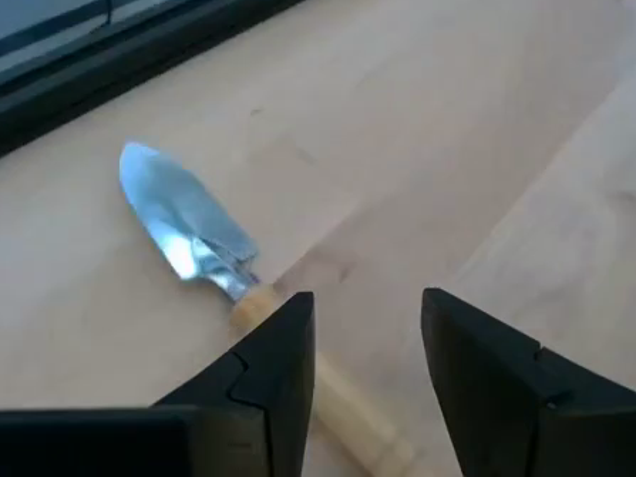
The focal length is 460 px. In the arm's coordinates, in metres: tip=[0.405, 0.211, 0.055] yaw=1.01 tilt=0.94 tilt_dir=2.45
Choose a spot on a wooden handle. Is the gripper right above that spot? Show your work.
Wooden handle: pixel (357, 425)
Going straight down, the gripper lands at: (324, 369)
Offset right in the image ≈ 0.010 m
Offset up in the image ≈ -0.017 m
Image right, in the arm's axes = (cos(yaw), sin(yaw)) = (cos(1.01), sin(1.01)) = (0.532, 0.847)
Image up, in the arm's axes = (-sin(yaw), cos(yaw)) = (-0.847, 0.532)
Move = offset right × image right + offset up × image up = 0.010 × (0.532, 0.847) + (-0.017) × (-0.847, 0.532) = (0.020, -0.001) m
New position = tip + move = (0.405, 0.211) + (0.020, -0.001) = (0.425, 0.210) m
Distance to move = √(0.020² + (-0.001)²) = 0.02002 m
Lined up (within 0.02 m)? 0.02002 ≥ 0.02, so no
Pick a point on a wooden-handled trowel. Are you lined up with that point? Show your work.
Wooden-handled trowel: pixel (207, 247)
Going straight down, the gripper lands at: (324, 369)
Offset right in the image ≈ -0.044 m
Offset up in the image ≈ 0.042 m
Image right, in the arm's axes = (cos(yaw), sin(yaw)) = (cos(1.01), sin(1.01)) = (0.532, 0.847)
Image up, in the arm's axes = (-sin(yaw), cos(yaw)) = (-0.847, 0.532)
Move = offset right × image right + offset up × image up = -0.044 × (0.532, 0.847) + 0.042 × (-0.847, 0.532) = (-0.059, -0.015) m
New position = tip + move = (0.405, 0.211) + (-0.059, -0.015) = (0.346, 0.196) m
Distance to move = √((-0.059)² + (-0.015)²) = 0.061 m
Lined up (within 0.02 m)? 0.061 ≥ 0.02, so no
